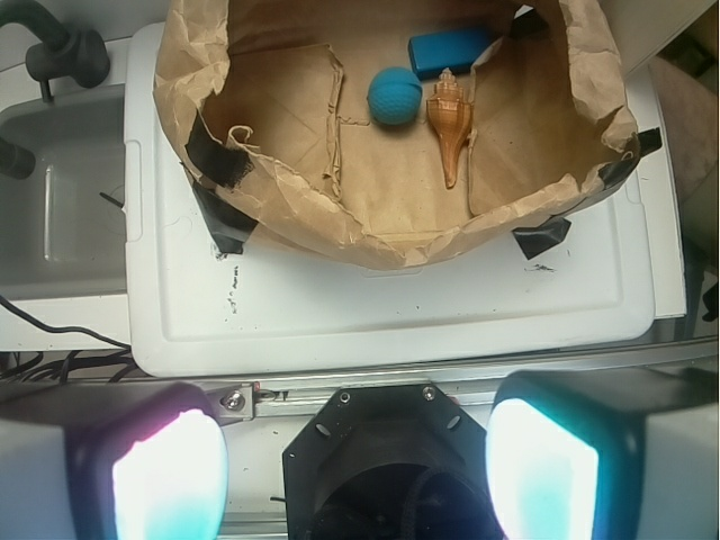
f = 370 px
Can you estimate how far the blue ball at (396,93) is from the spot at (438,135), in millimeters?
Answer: 51mm
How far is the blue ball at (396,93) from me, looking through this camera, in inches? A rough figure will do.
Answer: 10in
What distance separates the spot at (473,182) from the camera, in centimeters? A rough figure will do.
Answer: 28cm
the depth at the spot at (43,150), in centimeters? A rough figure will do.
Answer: 35cm
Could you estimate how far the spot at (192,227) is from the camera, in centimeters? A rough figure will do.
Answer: 29cm
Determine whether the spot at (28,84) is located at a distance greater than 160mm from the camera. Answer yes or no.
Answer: Yes
